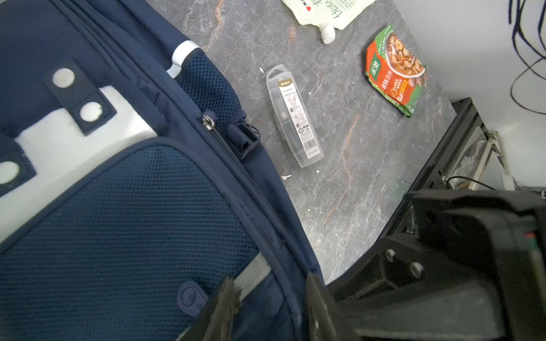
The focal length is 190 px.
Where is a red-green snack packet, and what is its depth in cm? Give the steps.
Location: (395, 70)
Edge pixels: (371, 43), (417, 98)
Span in pixels = sqrt((417 - 371)^2 + (98 - 43)^2) = 72 px
Actual span: about 13.2 cm
Depth = focal length * actual span / span in pixels = 190 * 13.2 / 72 = 34.8 cm
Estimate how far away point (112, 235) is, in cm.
10.4
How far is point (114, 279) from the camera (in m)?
0.100
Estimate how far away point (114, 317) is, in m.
0.097
